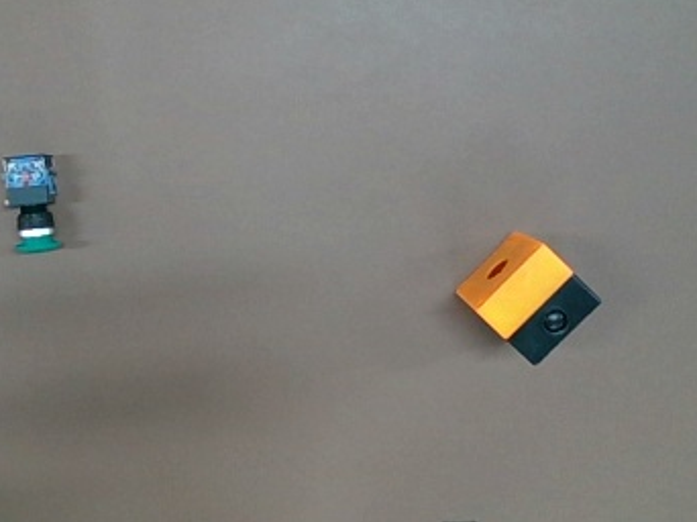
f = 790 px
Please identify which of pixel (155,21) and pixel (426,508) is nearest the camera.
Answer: Pixel (155,21)
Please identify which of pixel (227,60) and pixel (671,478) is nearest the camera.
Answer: Pixel (227,60)
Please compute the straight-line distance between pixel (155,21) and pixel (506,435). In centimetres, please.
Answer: 46.1 cm
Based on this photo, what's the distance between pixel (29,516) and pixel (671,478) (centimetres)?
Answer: 57.3 cm
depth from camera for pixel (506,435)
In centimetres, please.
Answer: 71.0 cm
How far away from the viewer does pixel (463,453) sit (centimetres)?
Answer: 70.9 cm
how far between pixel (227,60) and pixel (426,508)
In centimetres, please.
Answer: 42.7 cm
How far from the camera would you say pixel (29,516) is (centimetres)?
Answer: 68.3 cm
